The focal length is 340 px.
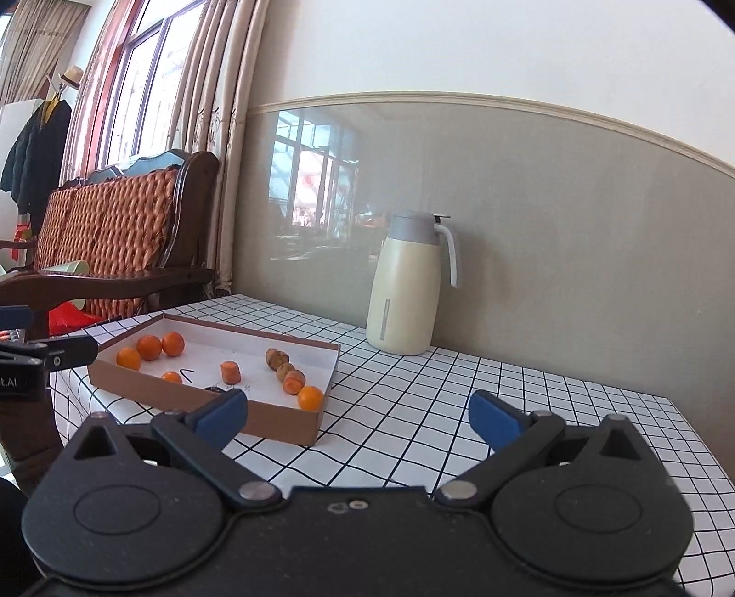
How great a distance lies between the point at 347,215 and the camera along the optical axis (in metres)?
0.803

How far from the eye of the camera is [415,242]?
61.2 cm

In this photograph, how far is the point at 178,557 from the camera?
0.117 ft

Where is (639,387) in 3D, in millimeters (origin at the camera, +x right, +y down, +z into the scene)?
(626, 170, 563)

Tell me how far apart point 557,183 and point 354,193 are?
1.534 ft

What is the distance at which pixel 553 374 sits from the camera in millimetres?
652

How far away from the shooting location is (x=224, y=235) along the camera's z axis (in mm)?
923

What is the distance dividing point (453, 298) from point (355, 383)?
32.4 cm

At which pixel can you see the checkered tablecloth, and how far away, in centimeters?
(459,413), 46.3 centimeters

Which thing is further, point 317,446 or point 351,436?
point 351,436

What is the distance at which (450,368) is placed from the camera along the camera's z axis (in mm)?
617

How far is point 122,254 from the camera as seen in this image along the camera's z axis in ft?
2.851

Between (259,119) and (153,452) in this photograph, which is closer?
(153,452)

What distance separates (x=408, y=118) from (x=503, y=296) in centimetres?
45.6

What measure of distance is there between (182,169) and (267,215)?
0.284 metres

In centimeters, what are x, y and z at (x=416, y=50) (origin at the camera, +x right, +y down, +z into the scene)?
(14.4, -65.1, 66.3)

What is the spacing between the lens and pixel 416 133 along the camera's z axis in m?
0.698

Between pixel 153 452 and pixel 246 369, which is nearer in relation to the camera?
pixel 153 452
